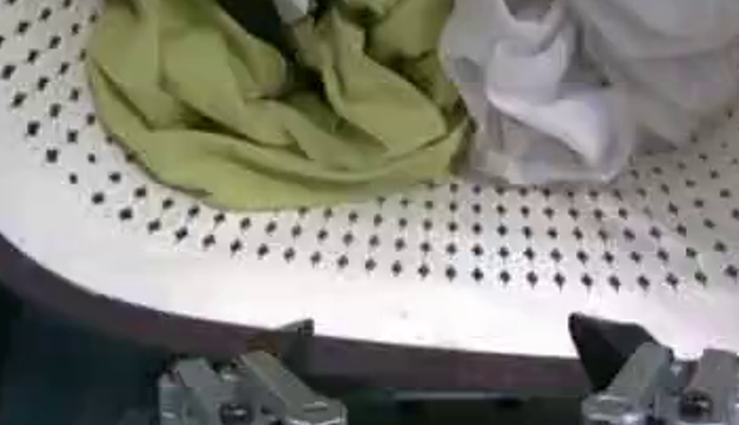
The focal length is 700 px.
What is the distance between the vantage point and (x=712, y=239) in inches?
12.40

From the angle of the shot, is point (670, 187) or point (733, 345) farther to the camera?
point (670, 187)

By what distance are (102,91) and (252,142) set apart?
0.073m

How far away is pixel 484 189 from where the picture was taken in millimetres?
363

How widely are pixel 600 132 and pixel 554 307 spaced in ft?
0.295

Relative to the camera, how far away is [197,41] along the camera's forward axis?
322mm

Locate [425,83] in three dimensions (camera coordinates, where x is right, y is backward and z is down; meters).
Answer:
(0.028, -0.333, -0.062)

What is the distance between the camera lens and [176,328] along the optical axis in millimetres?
284

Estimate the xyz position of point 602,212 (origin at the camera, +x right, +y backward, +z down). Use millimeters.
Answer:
(119, -346, 0)

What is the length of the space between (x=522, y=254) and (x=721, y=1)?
141 mm

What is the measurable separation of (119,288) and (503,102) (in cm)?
18.3

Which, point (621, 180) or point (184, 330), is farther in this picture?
point (621, 180)

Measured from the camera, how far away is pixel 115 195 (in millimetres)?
324

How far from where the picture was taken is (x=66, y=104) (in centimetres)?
31.9

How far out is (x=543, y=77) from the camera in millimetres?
312

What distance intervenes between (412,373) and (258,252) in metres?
0.095

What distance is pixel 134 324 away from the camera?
0.282m

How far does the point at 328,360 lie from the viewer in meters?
0.277

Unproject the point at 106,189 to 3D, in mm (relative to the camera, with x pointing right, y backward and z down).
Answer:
(-118, -323, -11)

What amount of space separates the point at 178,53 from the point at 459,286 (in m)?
0.165
